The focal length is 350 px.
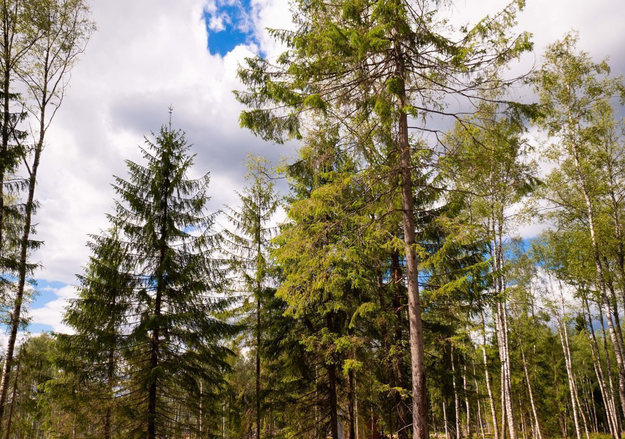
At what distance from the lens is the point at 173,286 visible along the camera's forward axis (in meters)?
10.7

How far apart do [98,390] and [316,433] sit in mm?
6698

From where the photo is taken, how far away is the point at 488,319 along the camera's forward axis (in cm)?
1402

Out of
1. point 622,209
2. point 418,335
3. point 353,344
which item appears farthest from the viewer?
point 622,209

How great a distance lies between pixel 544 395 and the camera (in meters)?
29.3

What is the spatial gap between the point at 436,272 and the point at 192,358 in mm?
7490

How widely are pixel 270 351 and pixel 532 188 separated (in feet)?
31.8

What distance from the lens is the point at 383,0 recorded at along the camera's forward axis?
18.9 ft

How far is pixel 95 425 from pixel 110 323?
2.91m

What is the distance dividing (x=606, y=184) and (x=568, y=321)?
780 cm

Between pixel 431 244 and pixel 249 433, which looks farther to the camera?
pixel 249 433

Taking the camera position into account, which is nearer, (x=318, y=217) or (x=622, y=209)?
(x=318, y=217)

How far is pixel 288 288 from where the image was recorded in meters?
7.19

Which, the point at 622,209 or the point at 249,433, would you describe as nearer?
the point at 249,433

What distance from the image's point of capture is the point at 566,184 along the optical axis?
13544 mm

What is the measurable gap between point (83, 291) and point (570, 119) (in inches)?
712

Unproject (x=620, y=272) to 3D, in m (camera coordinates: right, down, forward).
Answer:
(12.03, 2.04, 13.59)

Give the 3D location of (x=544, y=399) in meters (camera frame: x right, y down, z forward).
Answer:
(19.29, 14.93, 29.04)

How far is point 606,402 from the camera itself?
21.0 metres

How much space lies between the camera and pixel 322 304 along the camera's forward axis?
35.1 feet

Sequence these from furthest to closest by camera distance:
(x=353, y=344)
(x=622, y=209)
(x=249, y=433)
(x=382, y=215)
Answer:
(x=622, y=209)
(x=249, y=433)
(x=353, y=344)
(x=382, y=215)

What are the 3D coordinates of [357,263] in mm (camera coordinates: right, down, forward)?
(1119, 1089, 8603)

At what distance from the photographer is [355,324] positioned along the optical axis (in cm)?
1090
